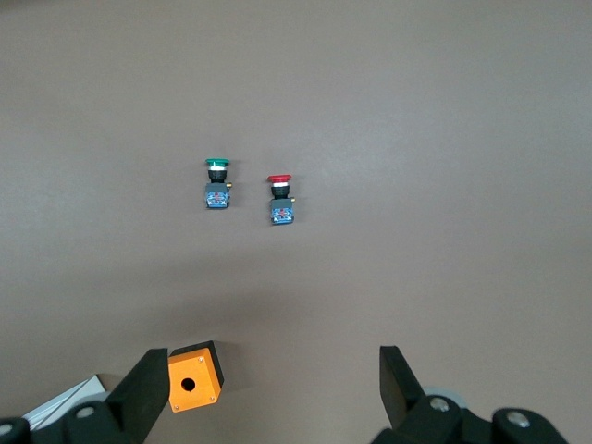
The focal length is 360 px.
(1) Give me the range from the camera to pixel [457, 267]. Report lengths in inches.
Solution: 24.0 inches
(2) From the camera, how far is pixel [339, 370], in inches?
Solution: 24.5 inches
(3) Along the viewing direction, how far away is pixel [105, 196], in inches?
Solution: 23.5 inches
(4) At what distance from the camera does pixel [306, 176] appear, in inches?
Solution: 23.5 inches
